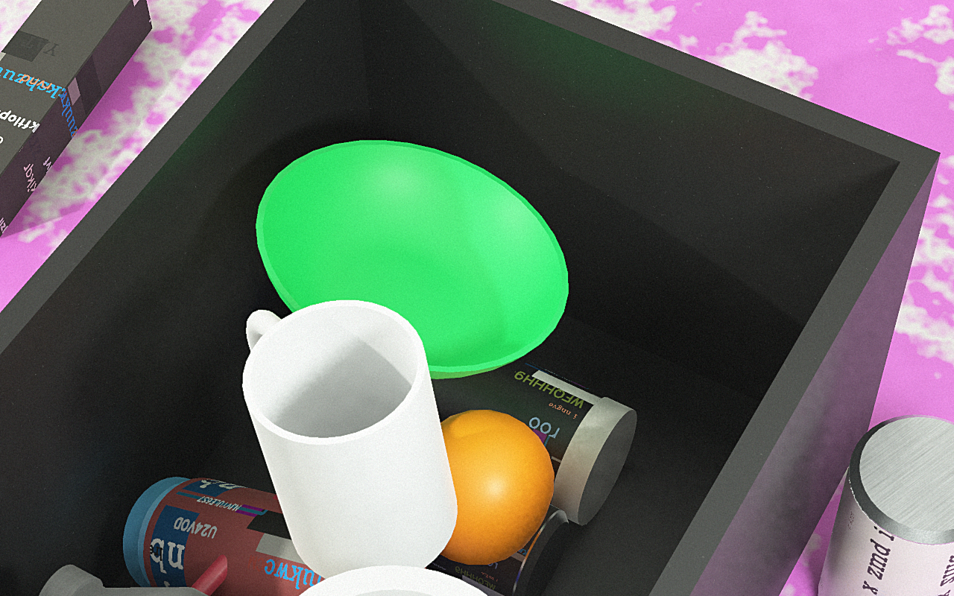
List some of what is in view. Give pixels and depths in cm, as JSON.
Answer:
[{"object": "bowl", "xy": [416, 249], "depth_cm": 91.9}]

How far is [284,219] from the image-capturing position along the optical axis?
0.88m

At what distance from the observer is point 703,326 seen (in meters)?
1.00

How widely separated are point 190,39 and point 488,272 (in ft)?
1.17

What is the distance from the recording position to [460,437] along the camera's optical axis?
0.87 meters

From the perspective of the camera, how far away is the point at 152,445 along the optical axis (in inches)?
37.00

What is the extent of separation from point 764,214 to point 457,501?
0.644 feet

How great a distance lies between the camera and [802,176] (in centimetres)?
87.1

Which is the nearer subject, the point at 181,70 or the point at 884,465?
the point at 884,465

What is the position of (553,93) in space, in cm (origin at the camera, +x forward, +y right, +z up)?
(92.0, 3.6, 9.6)

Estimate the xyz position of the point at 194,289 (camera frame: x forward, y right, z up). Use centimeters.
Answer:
(91.3, -13.2, 0.4)

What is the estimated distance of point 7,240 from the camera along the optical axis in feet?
3.60

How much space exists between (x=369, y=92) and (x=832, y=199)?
0.26m

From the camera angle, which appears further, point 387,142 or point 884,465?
point 387,142

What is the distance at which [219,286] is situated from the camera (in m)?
0.94

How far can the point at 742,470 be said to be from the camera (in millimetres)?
743

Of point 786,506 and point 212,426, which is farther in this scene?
point 212,426

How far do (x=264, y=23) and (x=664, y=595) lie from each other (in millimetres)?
334
